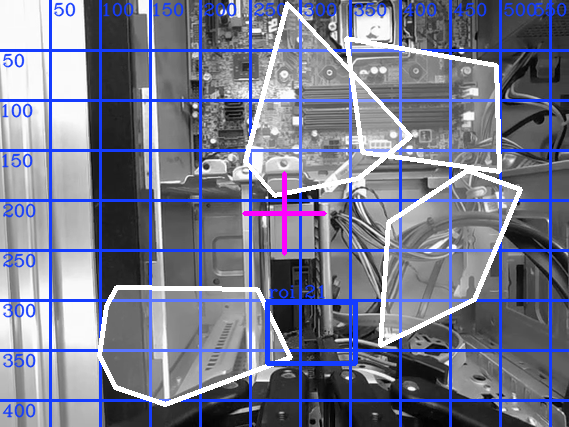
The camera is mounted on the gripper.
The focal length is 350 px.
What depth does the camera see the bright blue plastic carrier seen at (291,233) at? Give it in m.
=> 0.168 m
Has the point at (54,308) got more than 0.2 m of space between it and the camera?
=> yes
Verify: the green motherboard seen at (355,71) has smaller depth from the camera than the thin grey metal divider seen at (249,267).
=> no
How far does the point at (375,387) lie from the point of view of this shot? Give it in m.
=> 0.104 m
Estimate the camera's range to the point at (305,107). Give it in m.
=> 0.304 m
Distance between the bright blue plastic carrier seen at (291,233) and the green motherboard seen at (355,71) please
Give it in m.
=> 0.202 m
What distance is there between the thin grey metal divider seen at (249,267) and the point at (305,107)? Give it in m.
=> 0.181 m
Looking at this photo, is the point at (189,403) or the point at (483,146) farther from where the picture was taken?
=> the point at (483,146)
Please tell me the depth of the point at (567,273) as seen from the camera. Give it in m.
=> 0.197 m
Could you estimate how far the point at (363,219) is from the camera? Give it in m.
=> 0.294 m
